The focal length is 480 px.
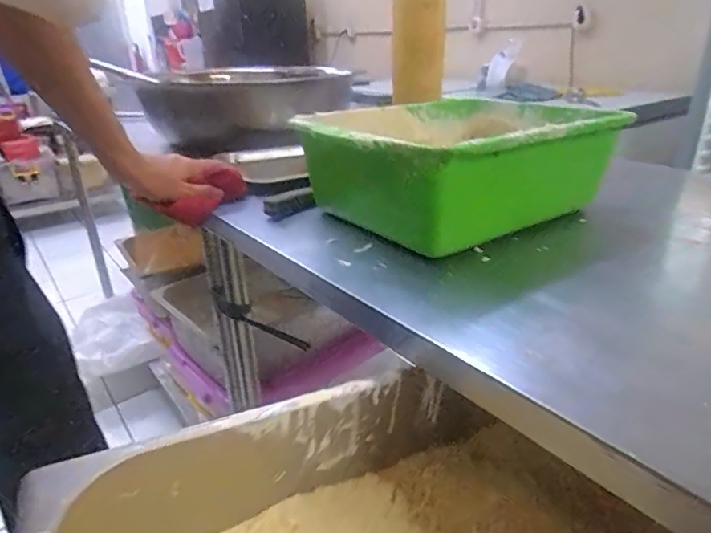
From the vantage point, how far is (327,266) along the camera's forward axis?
475mm

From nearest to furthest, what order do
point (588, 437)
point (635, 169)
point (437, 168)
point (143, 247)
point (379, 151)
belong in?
point (588, 437) < point (437, 168) < point (379, 151) < point (635, 169) < point (143, 247)

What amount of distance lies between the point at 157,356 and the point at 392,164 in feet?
4.62

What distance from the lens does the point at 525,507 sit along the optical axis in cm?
44.1

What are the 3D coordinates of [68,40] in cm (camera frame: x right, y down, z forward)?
(-29.8, -23.5, 49.6)

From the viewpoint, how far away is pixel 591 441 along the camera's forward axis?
0.27m

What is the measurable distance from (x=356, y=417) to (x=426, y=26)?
2.923 feet

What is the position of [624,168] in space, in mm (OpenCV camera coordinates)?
(495, -181, 878)

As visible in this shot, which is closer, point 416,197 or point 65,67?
point 416,197

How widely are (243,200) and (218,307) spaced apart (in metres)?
0.20

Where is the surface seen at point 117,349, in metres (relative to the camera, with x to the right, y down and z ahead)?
(-0.816, 0.285, 1.636)

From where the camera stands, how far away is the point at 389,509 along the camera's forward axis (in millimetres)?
414

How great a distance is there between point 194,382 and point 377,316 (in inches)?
31.60

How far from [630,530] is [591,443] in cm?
22.2

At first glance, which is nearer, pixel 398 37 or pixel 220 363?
pixel 220 363

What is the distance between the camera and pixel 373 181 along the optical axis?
492 millimetres

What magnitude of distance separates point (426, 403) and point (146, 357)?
4.675ft

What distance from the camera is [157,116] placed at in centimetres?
107.6

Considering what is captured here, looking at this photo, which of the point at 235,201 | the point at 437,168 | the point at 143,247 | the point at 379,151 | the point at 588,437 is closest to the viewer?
the point at 588,437

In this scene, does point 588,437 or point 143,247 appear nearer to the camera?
point 588,437

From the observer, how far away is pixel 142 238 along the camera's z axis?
137.4cm

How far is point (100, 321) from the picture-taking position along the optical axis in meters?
1.71

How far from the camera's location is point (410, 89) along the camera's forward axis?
1094 millimetres
